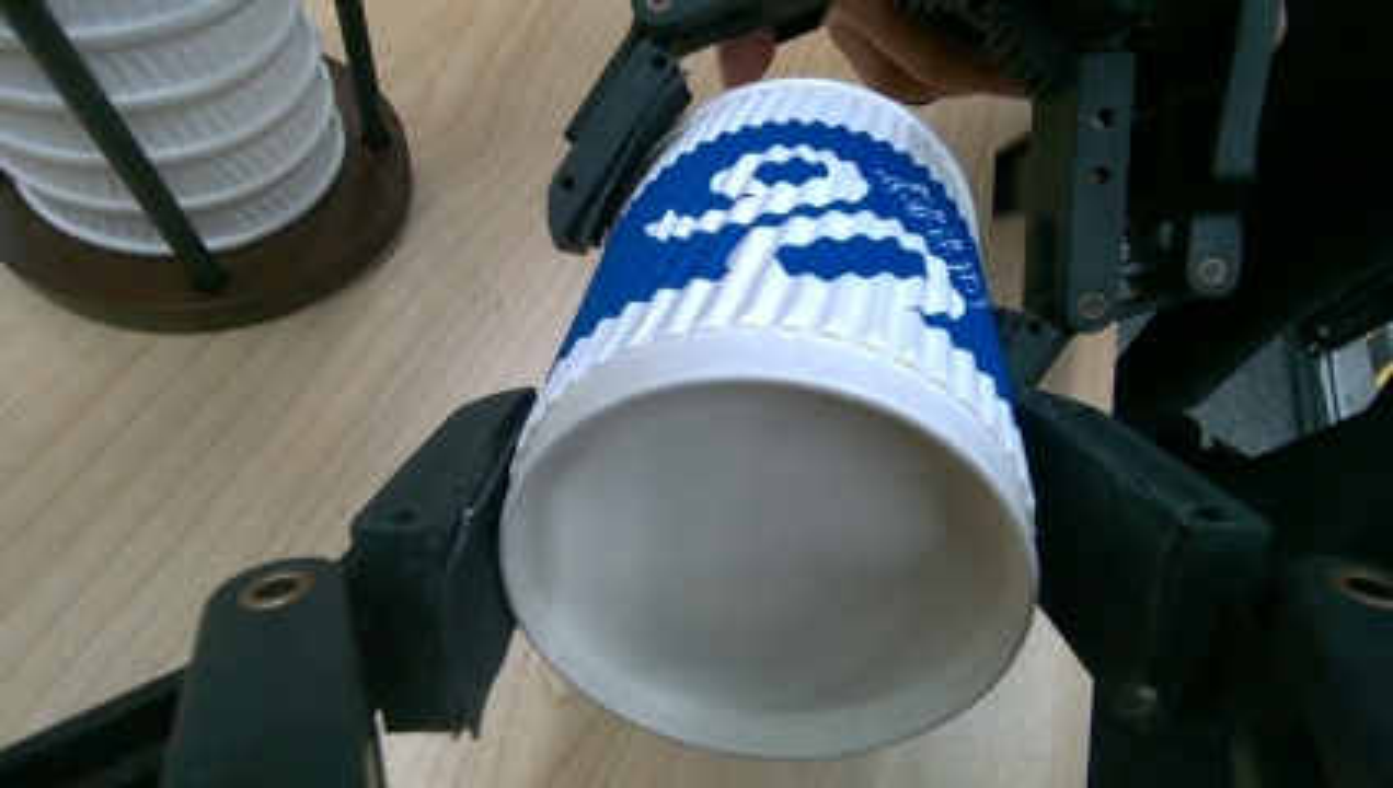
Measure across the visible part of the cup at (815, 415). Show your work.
Actual size ≈ 5.0 cm
Edge pixels: (514, 478), (1003, 377)
Size in the image = √((1003 - 514)² + (478 - 377)²) = 499 px
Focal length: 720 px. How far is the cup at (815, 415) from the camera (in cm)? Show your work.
Distance from the camera = focal length × actual size / size in the image = 720 × 5.0 / 499 = 7.2 cm
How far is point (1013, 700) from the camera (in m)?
0.18
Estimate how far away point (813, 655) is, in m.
0.08
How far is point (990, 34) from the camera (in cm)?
12.9
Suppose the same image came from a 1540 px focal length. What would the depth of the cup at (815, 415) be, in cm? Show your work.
Distance from the camera = focal length × actual size / size in the image = 1540 × 5.0 / 499 = 15.4 cm
